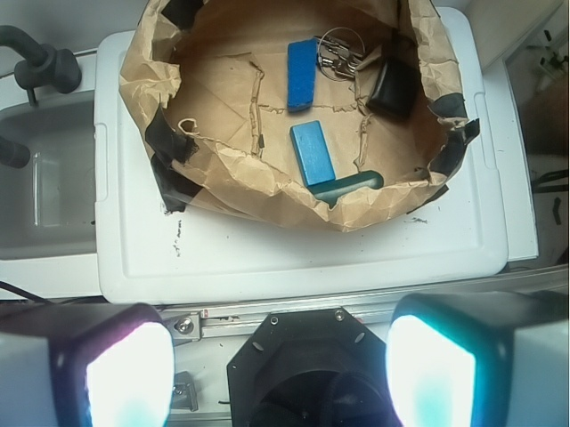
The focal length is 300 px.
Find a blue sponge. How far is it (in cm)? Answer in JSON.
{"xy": [303, 75], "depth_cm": 29.0}
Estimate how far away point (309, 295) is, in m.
0.289
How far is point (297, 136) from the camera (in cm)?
28.8
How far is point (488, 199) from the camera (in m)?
0.290
